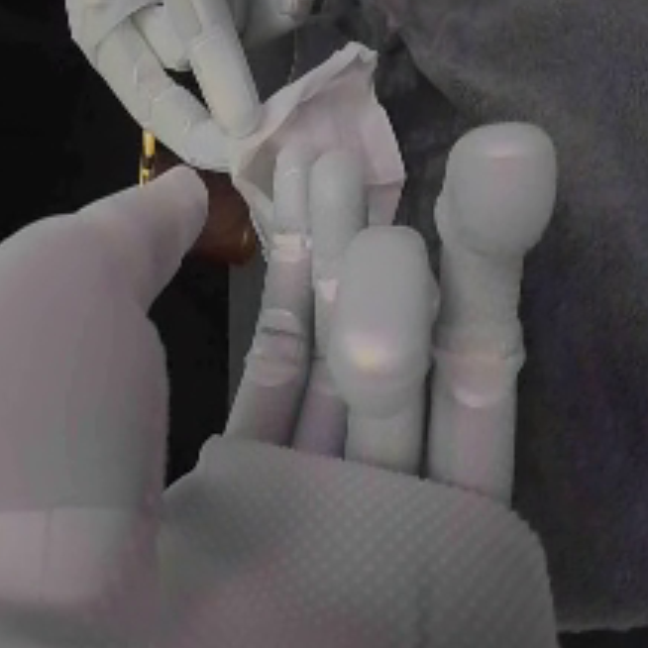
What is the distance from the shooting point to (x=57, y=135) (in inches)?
27.01

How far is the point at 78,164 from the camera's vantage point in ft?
2.289

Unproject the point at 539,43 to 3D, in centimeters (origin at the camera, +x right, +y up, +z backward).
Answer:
(7.8, 7.0, -11.8)

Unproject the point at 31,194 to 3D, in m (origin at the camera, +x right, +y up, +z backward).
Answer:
(-0.578, 0.200, -0.641)

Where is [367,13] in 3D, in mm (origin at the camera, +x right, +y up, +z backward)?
(32, 137, -204)

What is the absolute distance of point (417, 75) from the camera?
177 mm

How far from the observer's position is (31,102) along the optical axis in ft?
2.188

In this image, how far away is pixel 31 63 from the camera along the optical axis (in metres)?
0.678

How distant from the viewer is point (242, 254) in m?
0.401

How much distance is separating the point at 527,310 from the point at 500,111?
0.053m

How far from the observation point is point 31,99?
0.667 metres

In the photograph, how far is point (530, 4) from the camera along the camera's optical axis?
0.387 ft

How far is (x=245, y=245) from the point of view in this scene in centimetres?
39.5

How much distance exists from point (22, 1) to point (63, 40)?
0.187 meters
